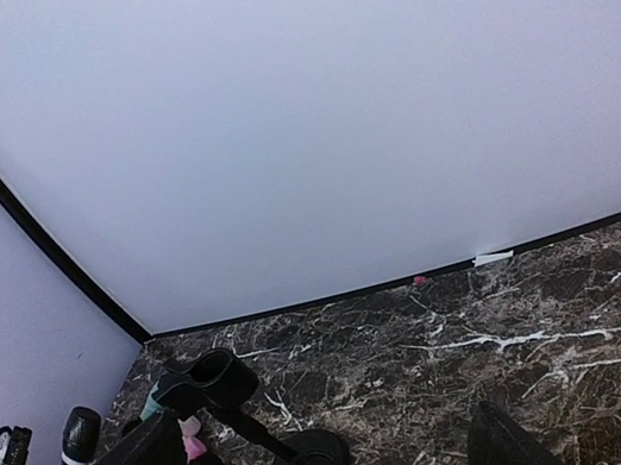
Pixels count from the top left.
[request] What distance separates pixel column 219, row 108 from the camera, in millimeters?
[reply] ~535 mm
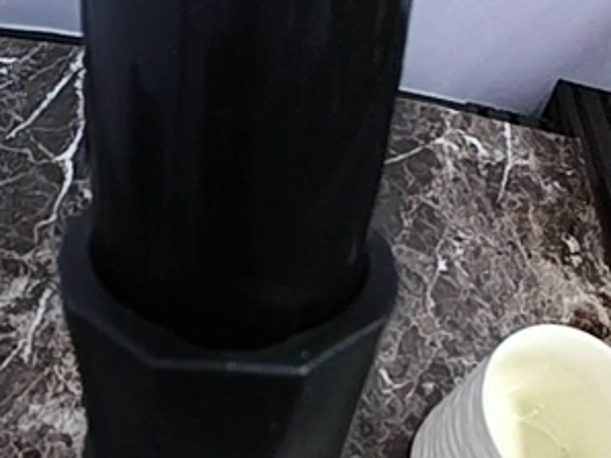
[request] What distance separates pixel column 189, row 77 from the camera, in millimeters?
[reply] ~60 mm
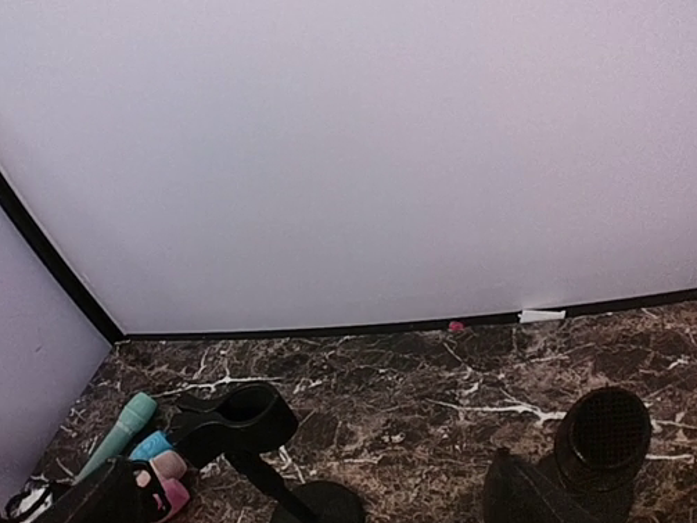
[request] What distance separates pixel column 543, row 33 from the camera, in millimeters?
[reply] ~396 mm
